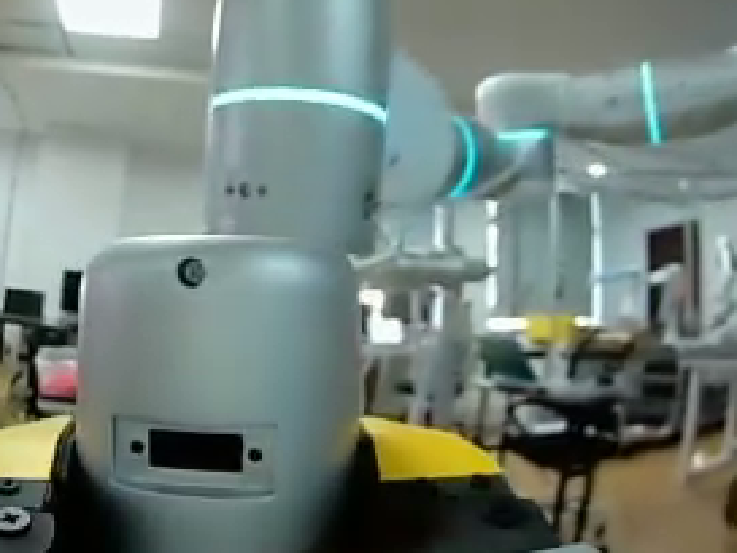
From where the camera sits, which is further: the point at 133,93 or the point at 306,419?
the point at 133,93

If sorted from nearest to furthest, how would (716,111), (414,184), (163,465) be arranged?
(163,465) < (414,184) < (716,111)

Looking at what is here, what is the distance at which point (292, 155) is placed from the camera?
267 millimetres

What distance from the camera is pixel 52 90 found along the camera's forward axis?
142.77 inches

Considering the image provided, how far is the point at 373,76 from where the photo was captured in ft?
0.937

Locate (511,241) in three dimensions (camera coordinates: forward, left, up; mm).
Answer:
(5051, -1295, 277)

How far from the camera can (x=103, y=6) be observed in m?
2.676

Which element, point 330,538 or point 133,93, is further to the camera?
point 133,93

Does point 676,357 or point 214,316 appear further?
point 676,357

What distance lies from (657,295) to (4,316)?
5.692m

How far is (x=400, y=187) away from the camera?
1.247ft

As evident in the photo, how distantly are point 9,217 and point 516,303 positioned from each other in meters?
4.404

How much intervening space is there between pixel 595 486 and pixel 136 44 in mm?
3951

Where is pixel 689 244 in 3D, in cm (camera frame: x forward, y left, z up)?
(520.8, -332.5, 17.4)

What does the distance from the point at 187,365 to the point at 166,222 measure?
15.988 feet

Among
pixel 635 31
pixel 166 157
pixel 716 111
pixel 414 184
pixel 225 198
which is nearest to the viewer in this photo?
pixel 225 198

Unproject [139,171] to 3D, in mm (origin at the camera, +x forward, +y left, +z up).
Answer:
(4547, 1950, 883)

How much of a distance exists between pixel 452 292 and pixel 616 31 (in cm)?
211.8

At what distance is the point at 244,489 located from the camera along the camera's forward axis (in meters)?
0.078

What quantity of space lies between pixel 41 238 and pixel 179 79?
1828mm

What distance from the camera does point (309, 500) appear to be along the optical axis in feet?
0.274

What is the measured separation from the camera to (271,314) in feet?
0.263

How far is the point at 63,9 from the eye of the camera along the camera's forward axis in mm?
2631
